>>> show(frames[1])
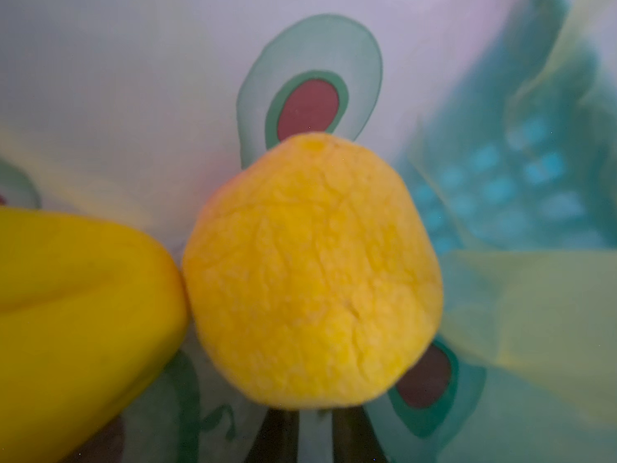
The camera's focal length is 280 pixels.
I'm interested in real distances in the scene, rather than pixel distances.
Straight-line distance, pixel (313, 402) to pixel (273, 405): 1.1 centimeters.
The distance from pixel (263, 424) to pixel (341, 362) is 2.5 centimeters.
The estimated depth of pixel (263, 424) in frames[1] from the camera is 7.0 centimeters.
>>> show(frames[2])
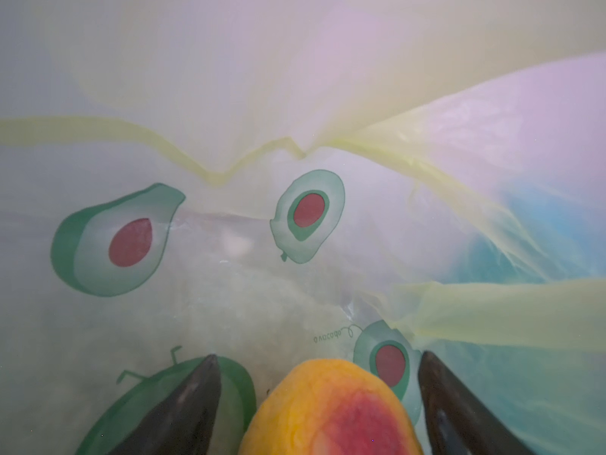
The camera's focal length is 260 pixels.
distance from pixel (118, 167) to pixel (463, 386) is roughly 18.8 centimeters
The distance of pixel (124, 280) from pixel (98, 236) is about 2.5 centimeters.
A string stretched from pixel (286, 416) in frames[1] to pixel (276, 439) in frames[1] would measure 0.7 centimeters.
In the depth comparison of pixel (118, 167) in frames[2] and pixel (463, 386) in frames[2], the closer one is pixel (463, 386) in frames[2].
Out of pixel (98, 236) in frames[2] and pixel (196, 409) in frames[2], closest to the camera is pixel (196, 409) in frames[2].
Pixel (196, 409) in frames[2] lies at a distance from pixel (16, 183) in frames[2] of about 12.9 centimeters.
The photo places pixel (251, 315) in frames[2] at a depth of 14.1 centimeters.
